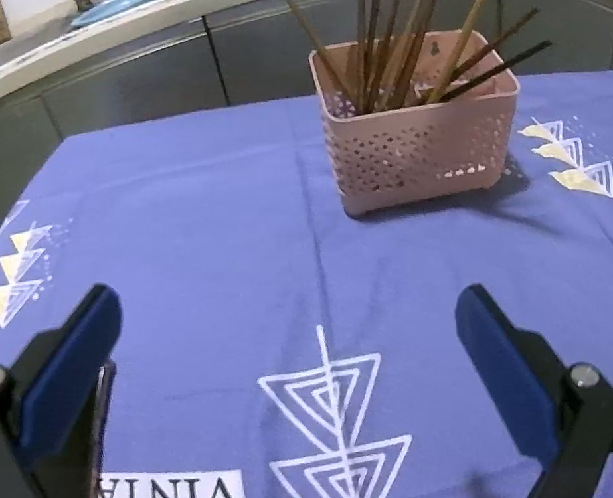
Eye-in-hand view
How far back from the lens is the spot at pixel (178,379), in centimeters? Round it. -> 28
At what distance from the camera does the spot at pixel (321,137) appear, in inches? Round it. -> 17
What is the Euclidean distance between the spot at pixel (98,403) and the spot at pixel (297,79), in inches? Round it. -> 30
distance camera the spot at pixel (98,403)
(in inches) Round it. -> 10
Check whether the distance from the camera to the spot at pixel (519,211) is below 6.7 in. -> No
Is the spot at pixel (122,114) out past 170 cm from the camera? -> No
